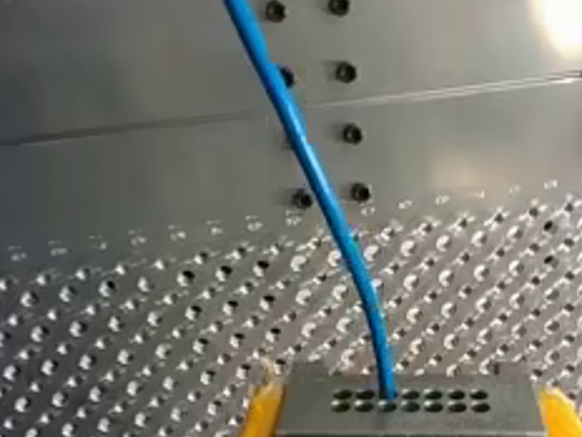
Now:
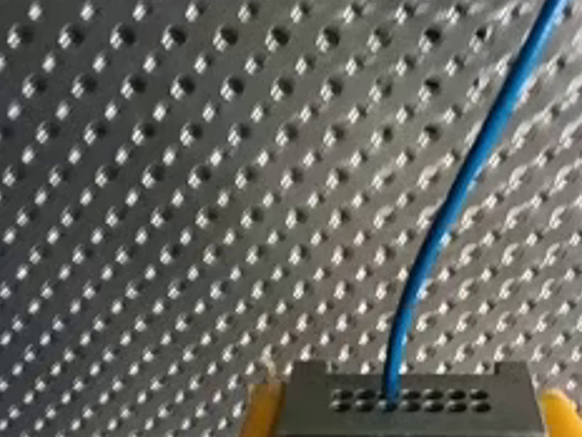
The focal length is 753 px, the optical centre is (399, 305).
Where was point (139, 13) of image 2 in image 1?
out of view
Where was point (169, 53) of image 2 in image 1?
out of view
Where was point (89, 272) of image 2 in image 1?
out of view
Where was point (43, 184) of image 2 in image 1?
out of view
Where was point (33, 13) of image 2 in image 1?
out of view
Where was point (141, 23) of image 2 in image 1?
out of view
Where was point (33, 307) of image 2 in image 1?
out of view
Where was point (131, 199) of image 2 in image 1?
out of view
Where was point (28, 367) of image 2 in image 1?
out of view
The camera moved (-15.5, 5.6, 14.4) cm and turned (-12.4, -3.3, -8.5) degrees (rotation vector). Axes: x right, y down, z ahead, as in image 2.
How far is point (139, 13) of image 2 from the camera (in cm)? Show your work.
In image 1: out of view, so can't triangulate
Depth ~ 29.0 cm
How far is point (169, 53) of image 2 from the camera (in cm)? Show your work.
In image 1: out of view, so can't triangulate
Depth ~ 29.9 cm
